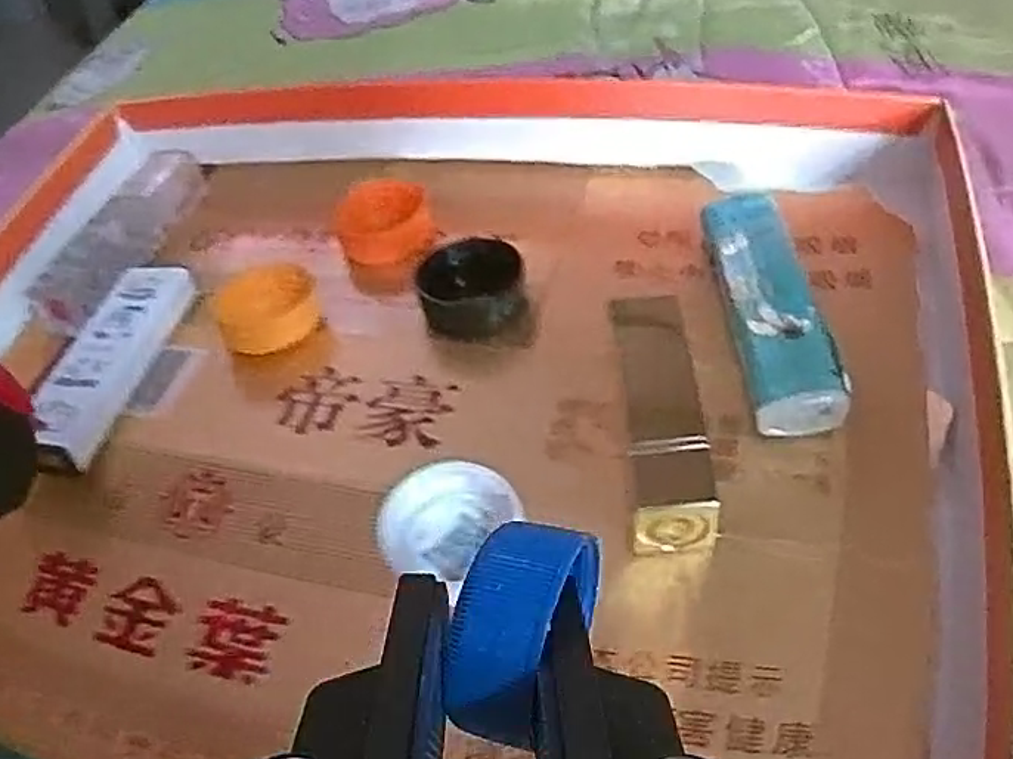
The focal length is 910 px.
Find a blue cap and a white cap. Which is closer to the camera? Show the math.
Blue cap: at (520, 619), depth ≈ 10.5 cm
White cap: at (449, 516), depth ≈ 19.2 cm
Compare the depths: 10.5 < 19.2
Closer: blue cap
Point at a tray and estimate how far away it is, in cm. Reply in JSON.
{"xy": [965, 301], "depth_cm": 19.9}
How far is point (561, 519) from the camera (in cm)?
19.9
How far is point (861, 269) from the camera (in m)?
0.236
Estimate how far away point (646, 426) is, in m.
0.191
